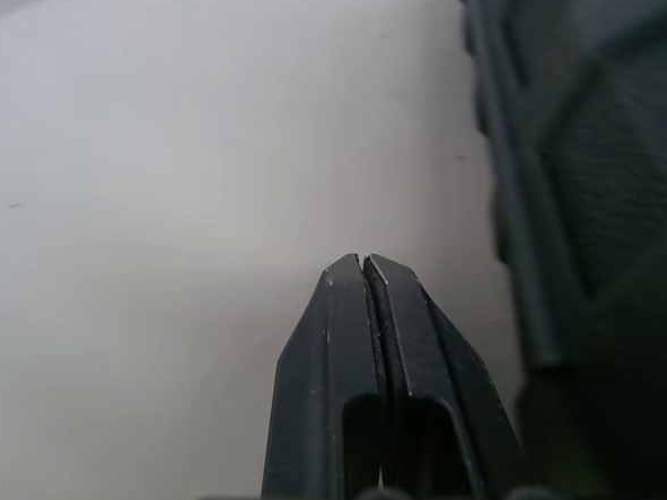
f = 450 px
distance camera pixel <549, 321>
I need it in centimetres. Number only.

7.5

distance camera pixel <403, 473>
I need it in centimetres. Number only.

6.5

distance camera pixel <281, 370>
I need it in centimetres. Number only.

6.3

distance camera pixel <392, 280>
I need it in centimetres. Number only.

7.6

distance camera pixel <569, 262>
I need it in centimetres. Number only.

7.6

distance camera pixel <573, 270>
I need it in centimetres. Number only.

7.5

